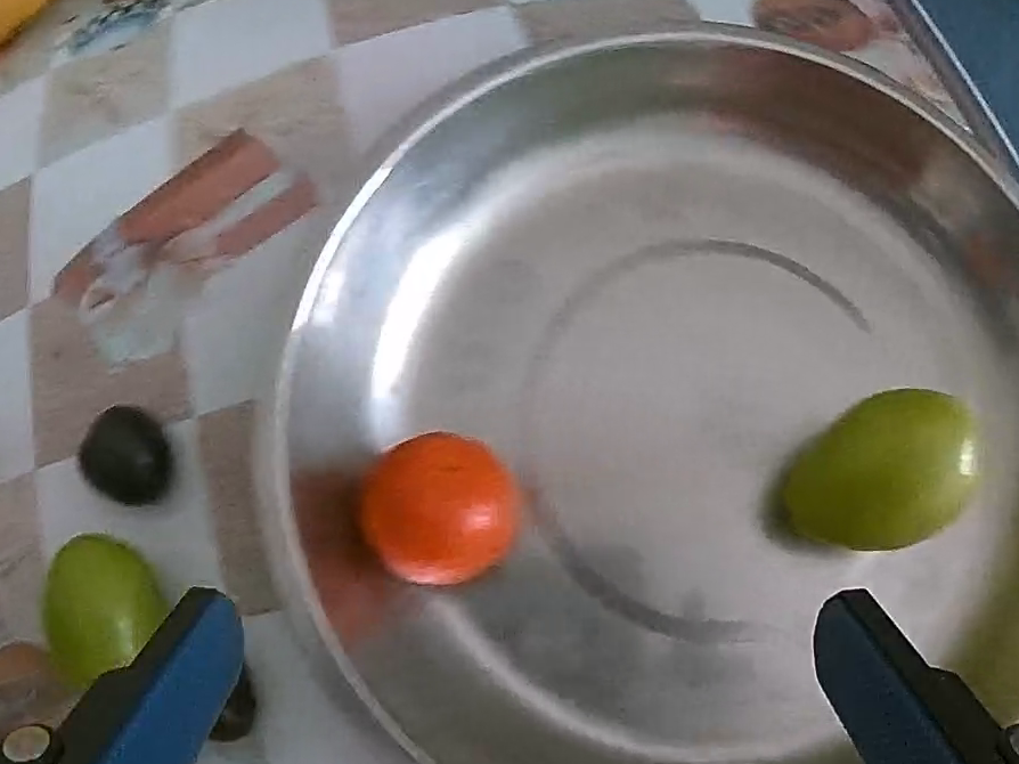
A grasp on the orange fruit at x=441, y=506 requires a jaw opening of about 1.4 inches.
From where the picture was taken, the orange fruit at x=441, y=506 is about 6.1 inches away.
